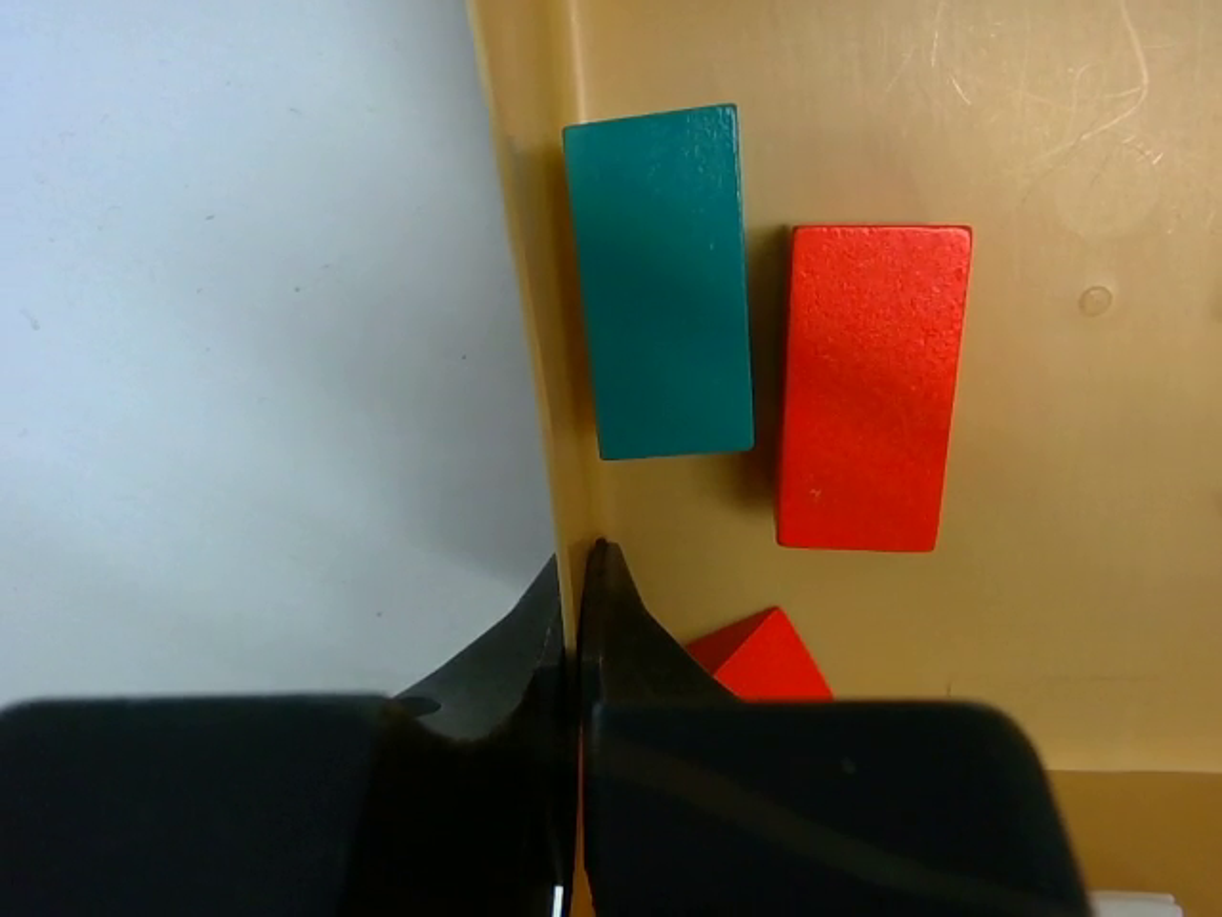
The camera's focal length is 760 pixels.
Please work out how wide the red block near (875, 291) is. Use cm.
2.8 cm

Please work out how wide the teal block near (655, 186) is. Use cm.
2.6 cm

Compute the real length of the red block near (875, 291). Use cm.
5.7 cm

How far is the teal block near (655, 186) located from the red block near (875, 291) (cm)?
4.1 cm

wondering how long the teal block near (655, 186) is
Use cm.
5.3 cm

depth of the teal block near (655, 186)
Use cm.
11.3 cm

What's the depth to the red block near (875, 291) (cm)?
12.4 cm

